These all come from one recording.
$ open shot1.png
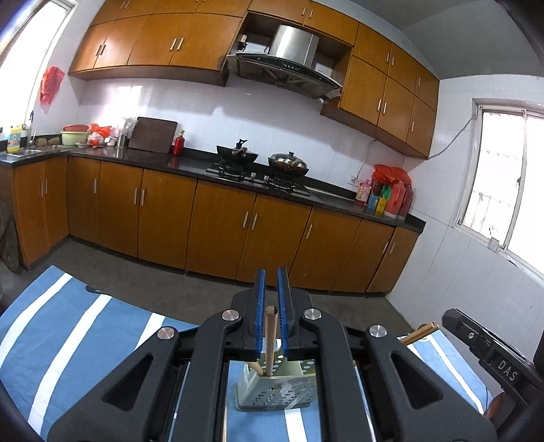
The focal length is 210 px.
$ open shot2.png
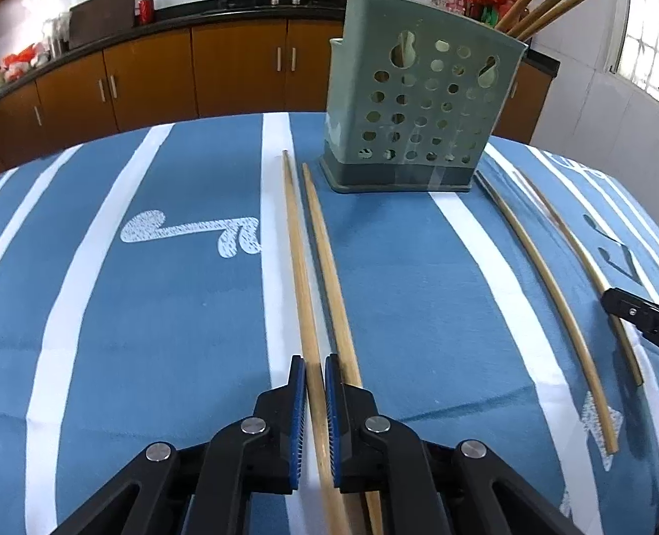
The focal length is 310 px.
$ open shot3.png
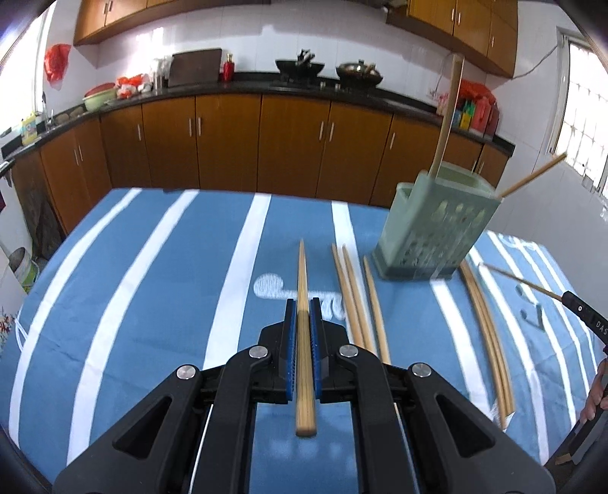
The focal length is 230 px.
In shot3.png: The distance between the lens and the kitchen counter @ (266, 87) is three feet.
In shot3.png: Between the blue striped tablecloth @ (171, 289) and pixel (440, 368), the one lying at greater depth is the blue striped tablecloth @ (171, 289).
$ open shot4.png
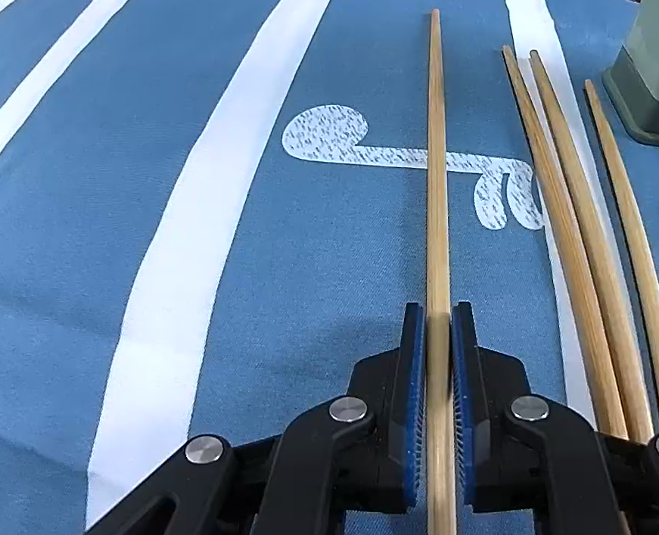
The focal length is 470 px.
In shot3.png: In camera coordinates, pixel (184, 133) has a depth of four feet.
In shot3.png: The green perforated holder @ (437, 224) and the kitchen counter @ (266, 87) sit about four feet from each other.
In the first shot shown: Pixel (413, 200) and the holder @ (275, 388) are seven feet apart.
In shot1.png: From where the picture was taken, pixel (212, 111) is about five feet away.
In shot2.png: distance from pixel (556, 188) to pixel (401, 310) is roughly one foot
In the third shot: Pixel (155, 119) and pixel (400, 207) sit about five feet from each other.
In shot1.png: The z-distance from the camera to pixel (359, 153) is six feet.
